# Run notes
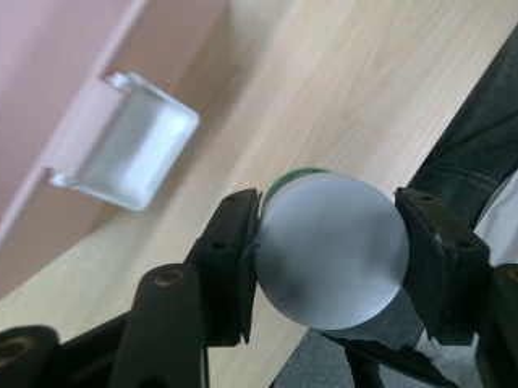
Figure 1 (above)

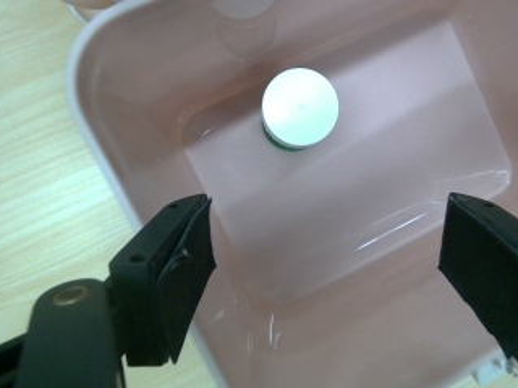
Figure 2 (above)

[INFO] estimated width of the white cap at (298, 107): 40mm
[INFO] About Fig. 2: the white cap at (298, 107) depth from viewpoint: 180mm
